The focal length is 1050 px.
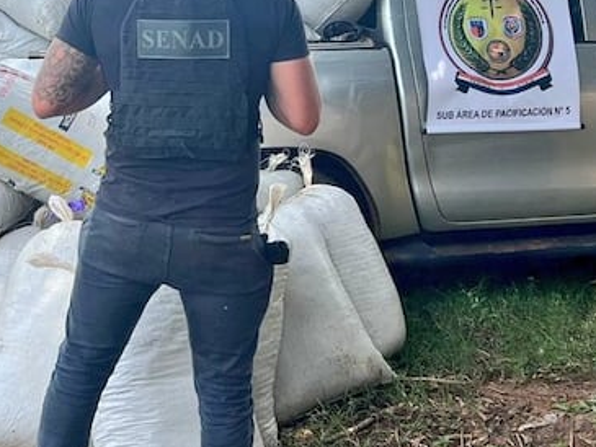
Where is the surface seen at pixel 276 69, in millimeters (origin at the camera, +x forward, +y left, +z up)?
(2594, 52, 383)

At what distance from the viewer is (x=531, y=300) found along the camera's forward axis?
4.74 meters

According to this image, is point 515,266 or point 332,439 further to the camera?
point 515,266

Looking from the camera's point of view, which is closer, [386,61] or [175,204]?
[175,204]

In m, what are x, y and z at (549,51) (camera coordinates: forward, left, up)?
(4.41, -1.08, 0.74)

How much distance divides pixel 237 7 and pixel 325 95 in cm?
186

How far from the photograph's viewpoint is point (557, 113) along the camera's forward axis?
4400 millimetres

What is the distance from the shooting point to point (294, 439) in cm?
356

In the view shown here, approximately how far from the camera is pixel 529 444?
3.43 meters

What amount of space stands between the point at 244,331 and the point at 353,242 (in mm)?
1279

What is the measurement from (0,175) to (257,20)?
1.79 metres

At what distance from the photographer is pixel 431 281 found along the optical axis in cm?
506

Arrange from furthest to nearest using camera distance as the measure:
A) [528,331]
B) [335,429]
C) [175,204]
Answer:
[528,331]
[335,429]
[175,204]

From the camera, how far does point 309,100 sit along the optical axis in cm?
262

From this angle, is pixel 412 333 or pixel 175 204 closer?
pixel 175 204

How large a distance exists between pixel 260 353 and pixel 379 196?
1.38 meters

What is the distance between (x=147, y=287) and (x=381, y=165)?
196 centimetres

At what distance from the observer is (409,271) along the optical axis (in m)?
5.11

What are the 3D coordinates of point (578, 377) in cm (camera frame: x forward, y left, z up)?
(400, -108, -60)

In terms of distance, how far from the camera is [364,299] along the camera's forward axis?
3.88 metres

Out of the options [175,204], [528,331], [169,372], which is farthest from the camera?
[528,331]

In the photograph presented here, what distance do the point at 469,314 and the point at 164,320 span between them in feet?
6.17

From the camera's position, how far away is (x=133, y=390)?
303cm
